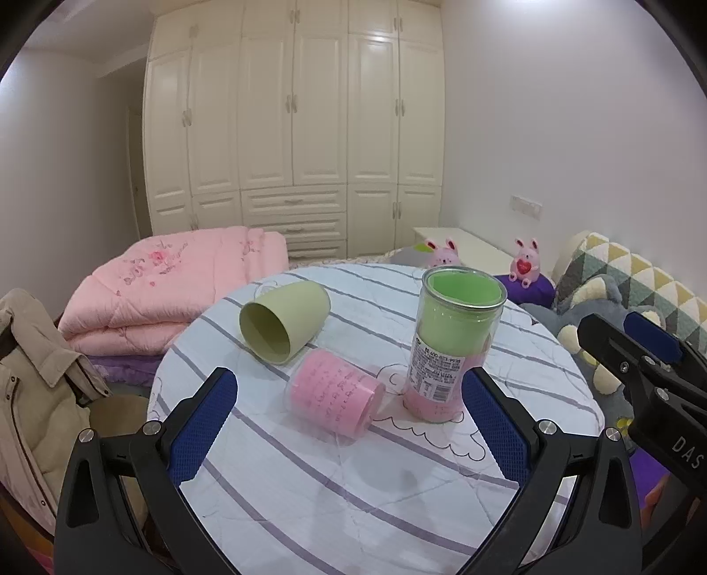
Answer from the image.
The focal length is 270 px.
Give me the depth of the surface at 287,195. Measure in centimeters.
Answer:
185.8
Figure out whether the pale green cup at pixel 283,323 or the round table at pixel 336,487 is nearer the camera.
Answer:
round table
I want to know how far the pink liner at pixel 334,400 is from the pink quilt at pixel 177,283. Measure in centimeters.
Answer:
84.6
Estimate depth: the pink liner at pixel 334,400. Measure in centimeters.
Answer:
19.7
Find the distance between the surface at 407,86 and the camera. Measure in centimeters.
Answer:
160.1
